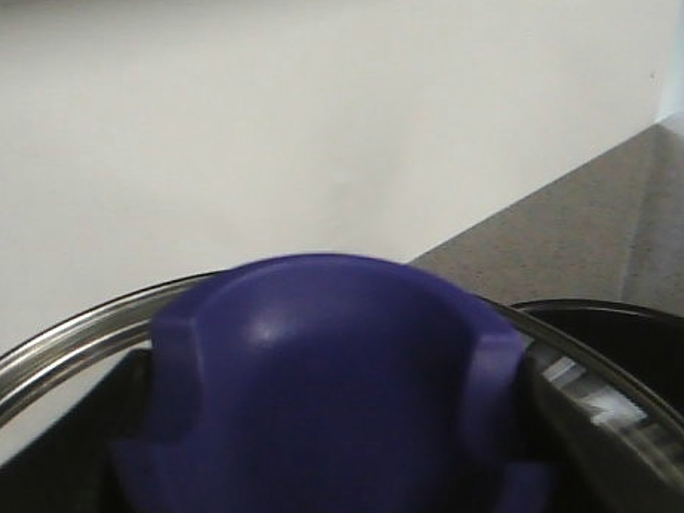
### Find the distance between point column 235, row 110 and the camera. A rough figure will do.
approximately 0.41 meters

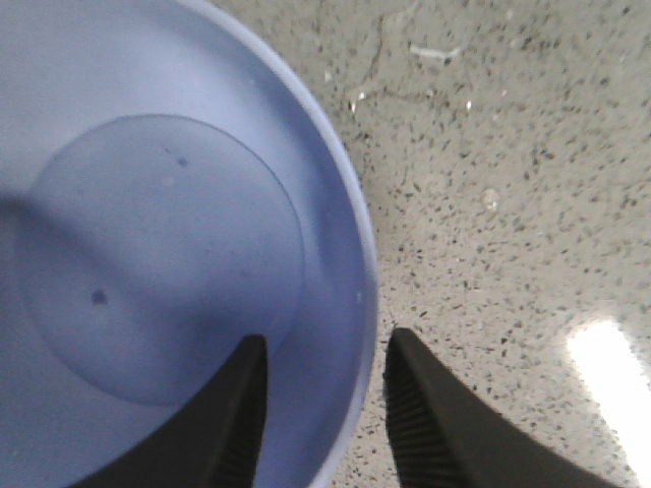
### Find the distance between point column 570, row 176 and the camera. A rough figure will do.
approximately 0.18 meters

